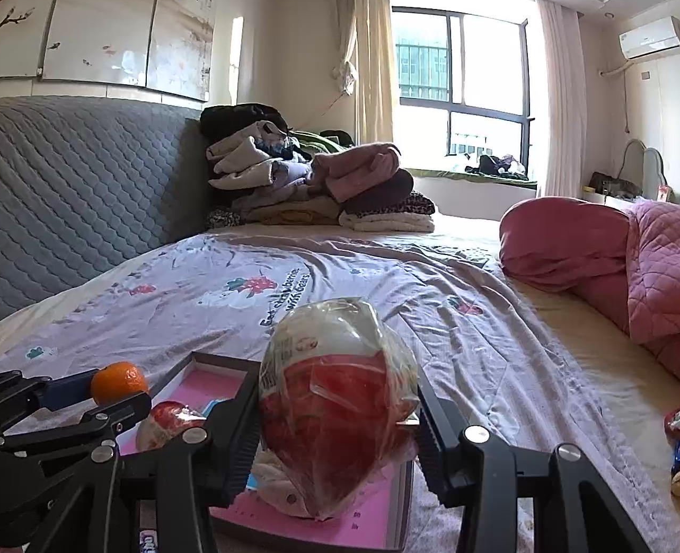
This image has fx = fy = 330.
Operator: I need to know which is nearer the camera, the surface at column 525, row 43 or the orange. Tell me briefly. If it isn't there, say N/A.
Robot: The closer one is the orange.
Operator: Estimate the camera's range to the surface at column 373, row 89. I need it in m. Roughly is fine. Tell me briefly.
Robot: It's roughly 2.3 metres from the lens.
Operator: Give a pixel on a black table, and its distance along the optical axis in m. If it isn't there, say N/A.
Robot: N/A
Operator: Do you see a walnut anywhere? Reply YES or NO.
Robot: NO
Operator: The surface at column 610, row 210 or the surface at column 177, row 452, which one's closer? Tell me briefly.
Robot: The surface at column 177, row 452, it seems.
